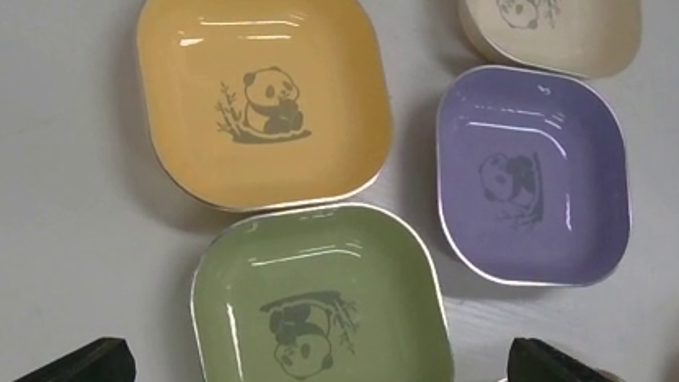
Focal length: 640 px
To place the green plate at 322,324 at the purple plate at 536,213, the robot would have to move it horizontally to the right in the image.
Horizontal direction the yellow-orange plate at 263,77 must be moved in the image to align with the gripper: right.
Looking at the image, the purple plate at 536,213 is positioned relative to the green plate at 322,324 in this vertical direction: up.
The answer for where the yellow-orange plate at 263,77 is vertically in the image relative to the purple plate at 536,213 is up.
